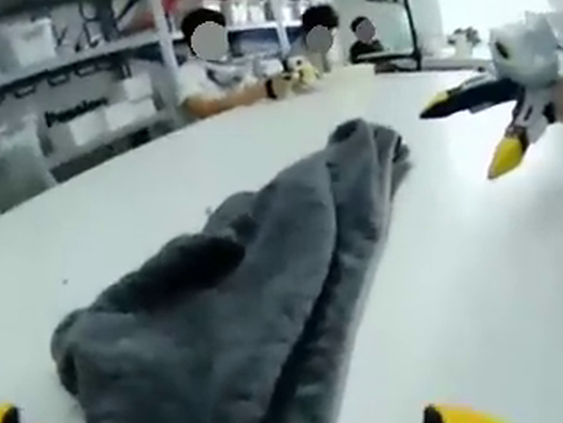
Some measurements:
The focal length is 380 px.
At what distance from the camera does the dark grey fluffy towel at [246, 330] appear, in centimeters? 24.8 centimeters
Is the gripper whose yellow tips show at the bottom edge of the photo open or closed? Open
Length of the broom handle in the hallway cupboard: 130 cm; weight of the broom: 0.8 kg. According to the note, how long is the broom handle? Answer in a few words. 130 cm
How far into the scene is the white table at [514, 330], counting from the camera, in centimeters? 22.0 centimeters
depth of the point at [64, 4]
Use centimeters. 222.1 centimeters
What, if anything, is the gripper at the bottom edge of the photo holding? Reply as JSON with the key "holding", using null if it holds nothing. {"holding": null}
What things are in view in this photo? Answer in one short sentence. A grey cloth lies on a white table, with yellow-tipped grippers, people and shelves of containers also in view.
